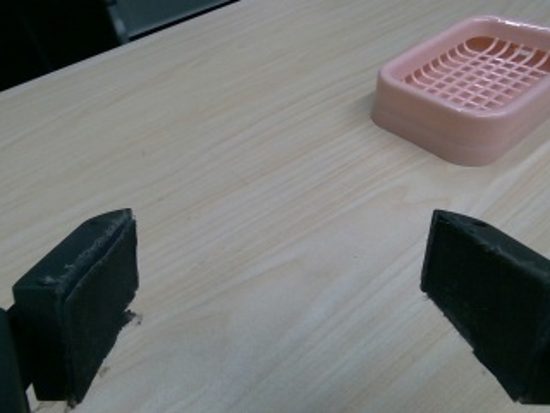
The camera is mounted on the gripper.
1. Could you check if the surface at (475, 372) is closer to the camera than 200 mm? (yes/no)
Yes.
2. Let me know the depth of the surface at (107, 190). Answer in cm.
24.1 cm.
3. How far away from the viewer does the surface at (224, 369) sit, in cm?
15.9 cm.
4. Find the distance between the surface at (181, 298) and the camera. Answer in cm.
18.3 cm.
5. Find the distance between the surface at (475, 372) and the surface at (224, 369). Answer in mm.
101 mm.
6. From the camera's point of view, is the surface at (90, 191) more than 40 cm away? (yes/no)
No.
